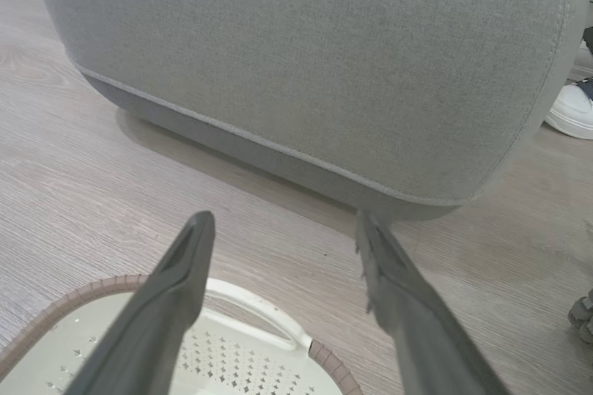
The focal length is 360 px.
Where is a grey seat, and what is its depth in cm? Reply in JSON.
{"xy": [347, 50], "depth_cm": 29.9}
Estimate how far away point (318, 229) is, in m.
0.484
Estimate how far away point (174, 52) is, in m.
0.373
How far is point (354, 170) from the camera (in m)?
0.380
